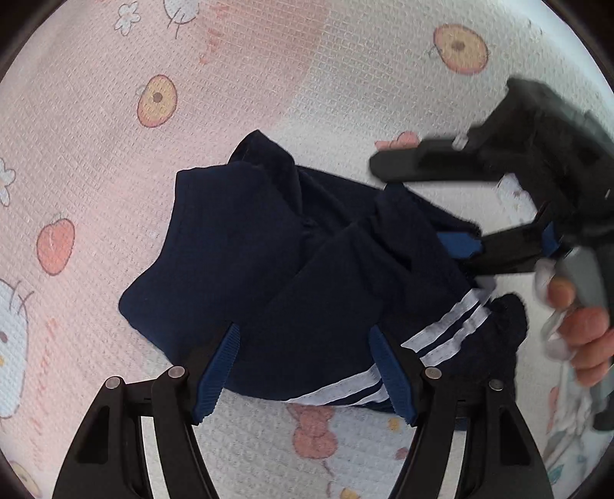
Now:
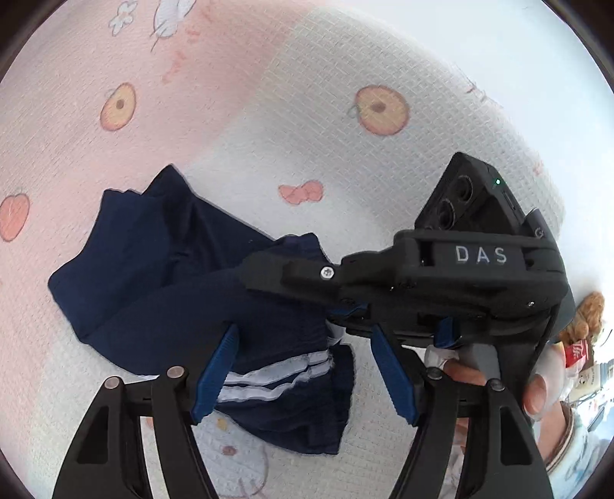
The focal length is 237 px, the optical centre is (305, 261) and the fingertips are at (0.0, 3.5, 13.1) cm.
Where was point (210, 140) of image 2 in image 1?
[280, 109]
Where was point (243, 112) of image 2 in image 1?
[309, 73]
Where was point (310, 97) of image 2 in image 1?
[384, 44]
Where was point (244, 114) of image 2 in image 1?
[311, 74]
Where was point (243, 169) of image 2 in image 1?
[329, 131]
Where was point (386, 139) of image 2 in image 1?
[473, 77]
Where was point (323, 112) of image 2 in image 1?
[402, 58]
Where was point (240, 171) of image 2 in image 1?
[326, 133]
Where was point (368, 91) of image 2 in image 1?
[444, 30]
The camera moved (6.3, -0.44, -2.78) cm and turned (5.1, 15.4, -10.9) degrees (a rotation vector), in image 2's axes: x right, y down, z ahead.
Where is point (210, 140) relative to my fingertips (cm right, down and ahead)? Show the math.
Same point in image 1: (280, 109)
Lens distortion: too large to triangulate
Depth by eye ≈ 26.0 cm
Right of the camera ≈ -12.3 cm
Down from the camera ≈ -15.5 cm
From the fingertips = (right, down, depth) - fingertips = (-12.3, -15.5, 26.0) - (0.0, 3.5, 13.1) = (-12.3, -19.0, 12.9) cm
Between the fingers? no
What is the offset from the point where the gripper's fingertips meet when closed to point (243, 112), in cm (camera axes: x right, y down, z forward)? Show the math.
Same point in image 1: (309, 73)
Lens distortion: too large to triangulate
Depth by eye ≈ 24.3 cm
Right of the camera ≈ -7.6 cm
Down from the camera ≈ -18.2 cm
From the fingertips = (right, down, depth) - fingertips = (-7.6, -18.2, 24.3) - (0.0, 3.5, 13.1) = (-7.6, -21.7, 11.2) cm
Between the fingers? no
